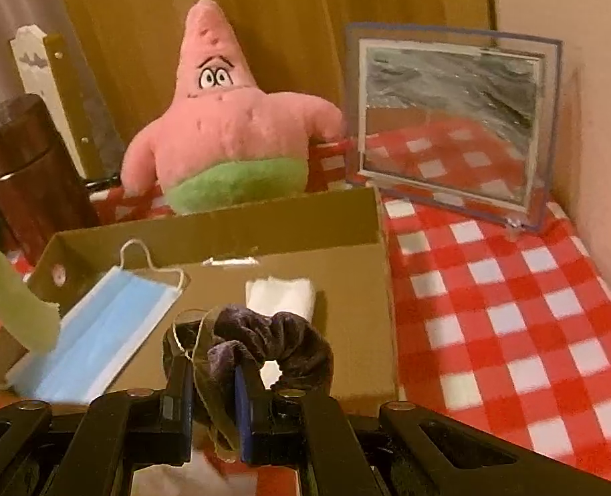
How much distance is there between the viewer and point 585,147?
0.406 meters

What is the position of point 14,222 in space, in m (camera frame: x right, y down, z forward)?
(-0.340, -0.031, 0.517)

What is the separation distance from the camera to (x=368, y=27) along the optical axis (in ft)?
1.516

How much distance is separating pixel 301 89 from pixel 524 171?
0.969 ft

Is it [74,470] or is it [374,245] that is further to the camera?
[374,245]

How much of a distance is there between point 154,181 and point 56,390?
0.245 metres

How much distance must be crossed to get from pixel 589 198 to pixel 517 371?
0.617ft

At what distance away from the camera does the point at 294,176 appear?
0.505m

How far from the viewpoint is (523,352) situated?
1.172ft

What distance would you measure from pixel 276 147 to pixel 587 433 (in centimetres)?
37.6

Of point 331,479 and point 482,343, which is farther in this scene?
point 482,343

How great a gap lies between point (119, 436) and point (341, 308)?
0.359 meters

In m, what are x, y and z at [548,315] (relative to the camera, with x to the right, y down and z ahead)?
(0.202, 0.054, 0.376)

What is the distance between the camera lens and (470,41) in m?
0.410

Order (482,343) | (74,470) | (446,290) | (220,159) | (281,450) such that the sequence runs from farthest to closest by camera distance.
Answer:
(220,159)
(446,290)
(482,343)
(281,450)
(74,470)

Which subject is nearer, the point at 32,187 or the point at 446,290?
the point at 446,290

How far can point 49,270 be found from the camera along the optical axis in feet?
1.519

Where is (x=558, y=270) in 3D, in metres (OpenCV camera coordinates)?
(0.229, 0.019, 0.408)

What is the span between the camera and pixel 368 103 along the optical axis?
0.496m

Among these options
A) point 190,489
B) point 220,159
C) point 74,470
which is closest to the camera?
point 74,470

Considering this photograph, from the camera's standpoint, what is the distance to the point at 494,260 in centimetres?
43.5

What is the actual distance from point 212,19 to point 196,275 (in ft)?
0.915

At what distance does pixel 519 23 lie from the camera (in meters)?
0.482
